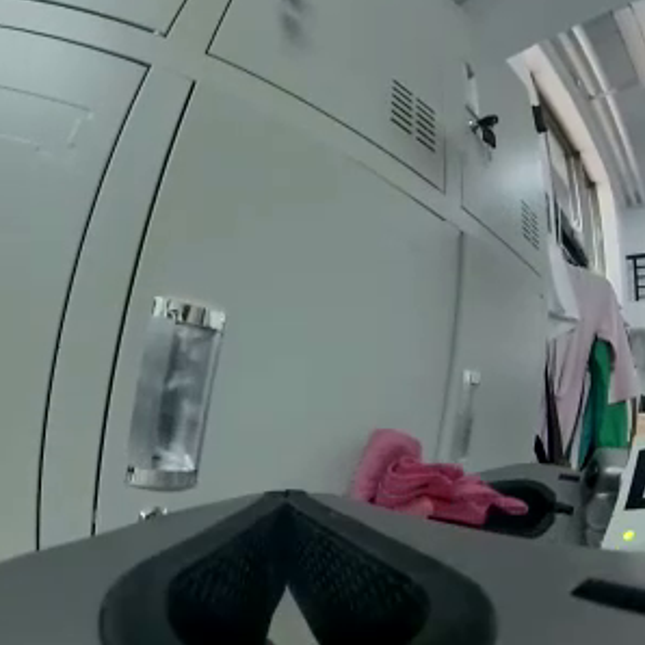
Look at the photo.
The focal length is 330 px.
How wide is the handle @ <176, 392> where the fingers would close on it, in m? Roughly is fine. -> Maybe 0.04m.
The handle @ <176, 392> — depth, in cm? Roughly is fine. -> Roughly 18cm from the viewpoint.
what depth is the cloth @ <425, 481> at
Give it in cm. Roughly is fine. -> The cloth @ <425, 481> sits about 18cm away.
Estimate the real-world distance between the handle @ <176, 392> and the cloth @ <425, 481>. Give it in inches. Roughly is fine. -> Just about 6in.
